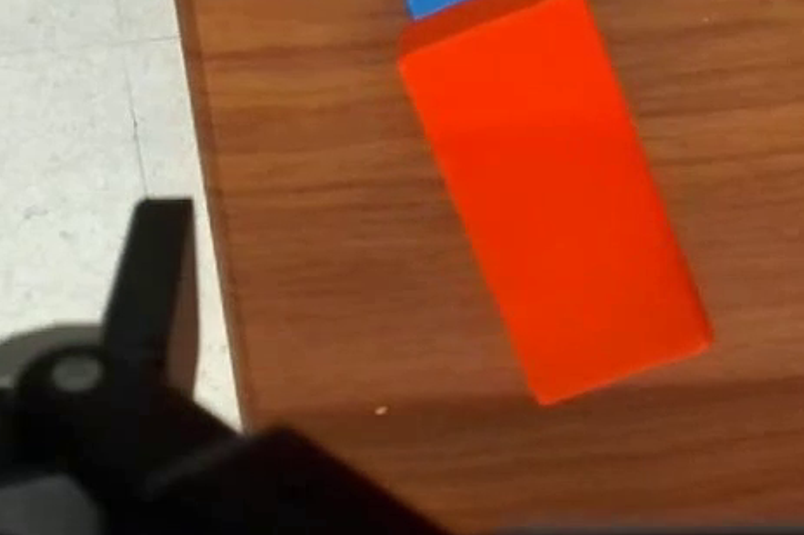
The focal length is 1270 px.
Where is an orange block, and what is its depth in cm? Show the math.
Pixel: (553, 183)
Endpoints: (454, 202), (637, 132)
Apparent span = sqrt((637 - 454)**2 + (202 - 132)**2) = 196 px
Actual span ~ 2.8 cm
Distance from the camera = focal length * actual span / apparent span = 1270 * 2.8 / 196 = 18.1 cm
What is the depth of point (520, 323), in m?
0.190
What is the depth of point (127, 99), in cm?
108.1
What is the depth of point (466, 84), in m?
0.183
